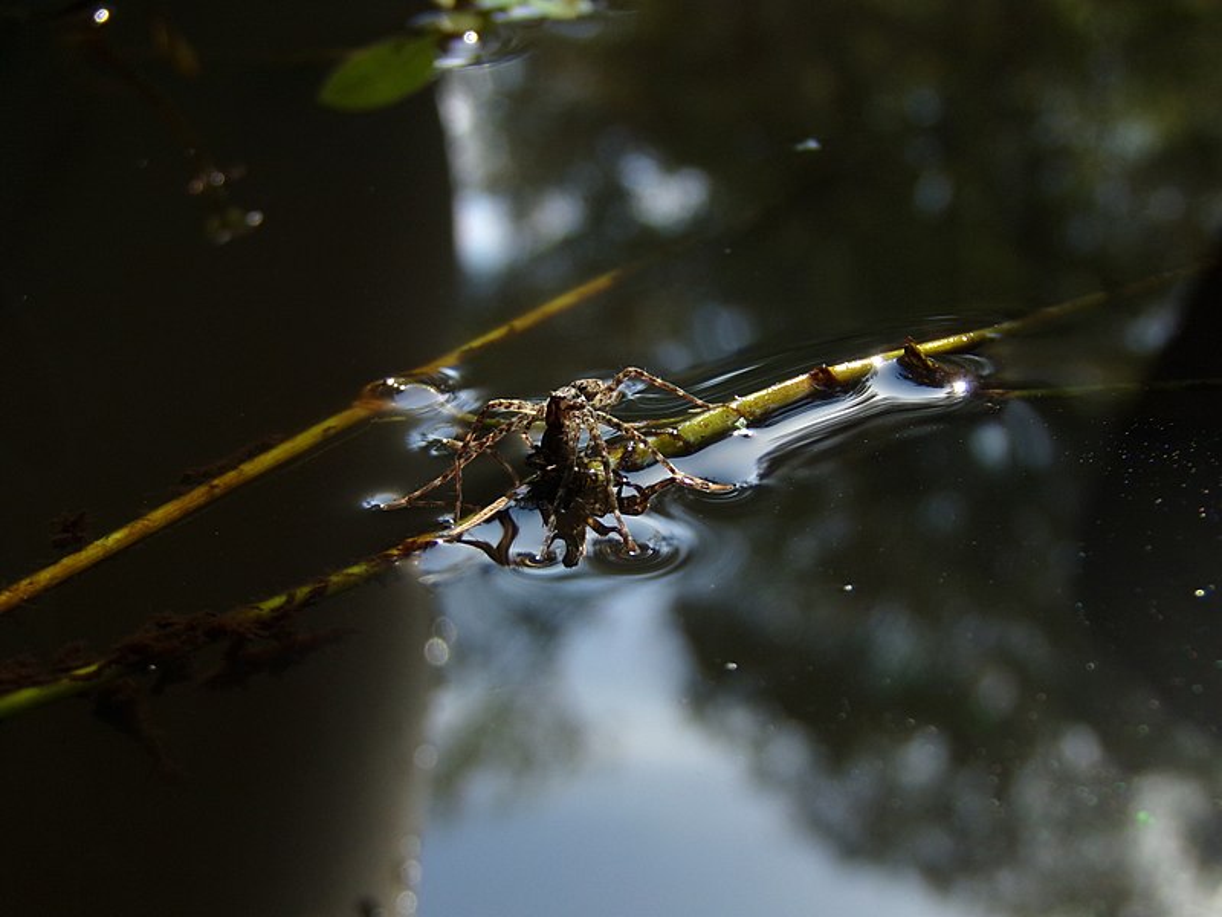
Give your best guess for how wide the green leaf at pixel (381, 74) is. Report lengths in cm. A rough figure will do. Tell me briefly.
That'd be about 1 cm.
